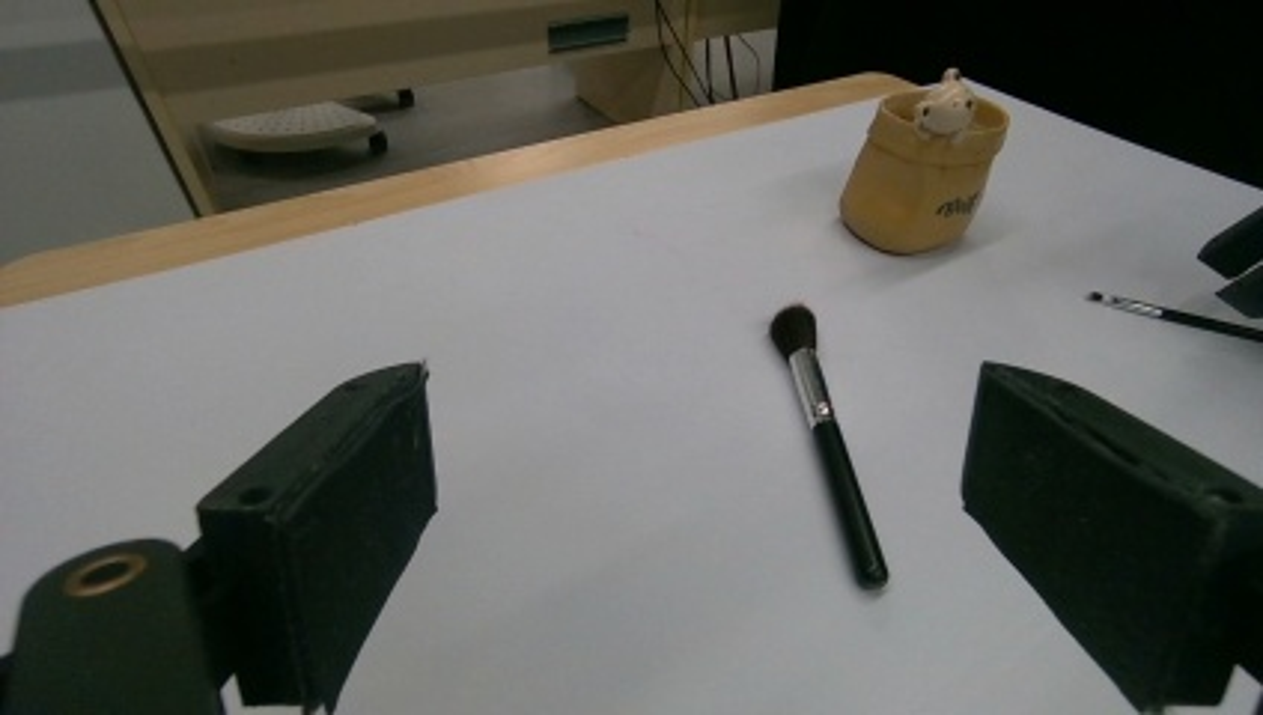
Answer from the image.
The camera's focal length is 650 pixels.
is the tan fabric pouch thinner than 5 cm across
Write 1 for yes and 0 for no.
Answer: 0
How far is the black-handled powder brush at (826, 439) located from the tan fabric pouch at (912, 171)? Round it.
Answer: 19 cm.
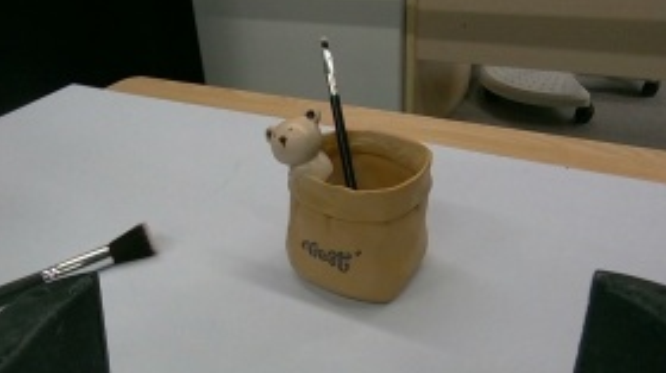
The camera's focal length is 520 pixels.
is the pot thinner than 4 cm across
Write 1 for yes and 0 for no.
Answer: 0
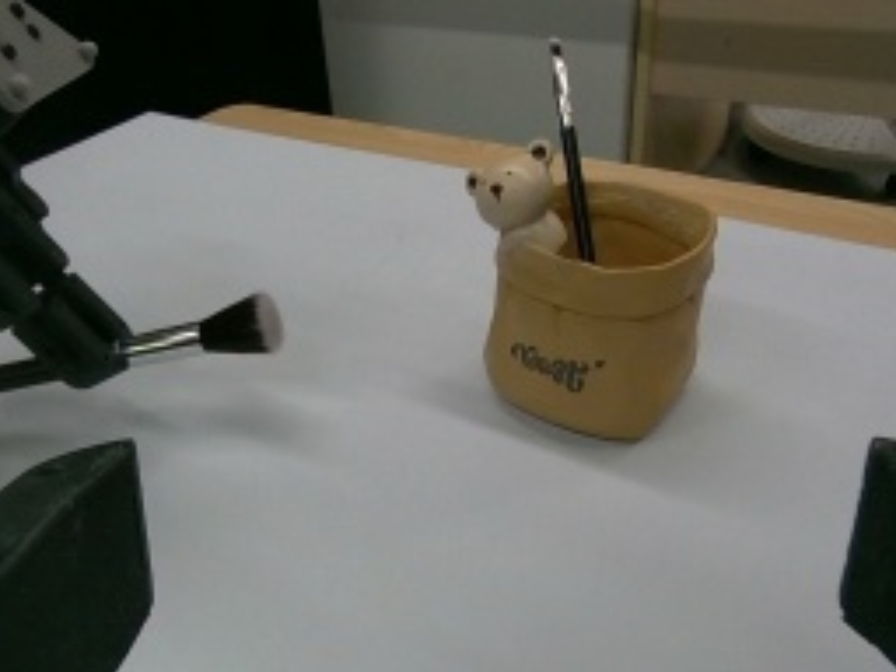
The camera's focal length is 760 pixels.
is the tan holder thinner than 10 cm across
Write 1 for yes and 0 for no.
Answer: 1
